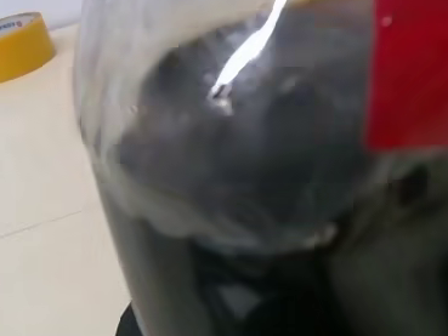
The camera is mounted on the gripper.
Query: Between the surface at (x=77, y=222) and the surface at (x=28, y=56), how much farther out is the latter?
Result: Roughly 23 cm.
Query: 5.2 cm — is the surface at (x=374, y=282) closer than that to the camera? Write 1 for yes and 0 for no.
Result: 0
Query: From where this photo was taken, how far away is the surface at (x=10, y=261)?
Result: Looks like 25 cm.
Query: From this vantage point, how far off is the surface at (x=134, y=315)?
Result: Roughly 7 cm from the viewpoint.
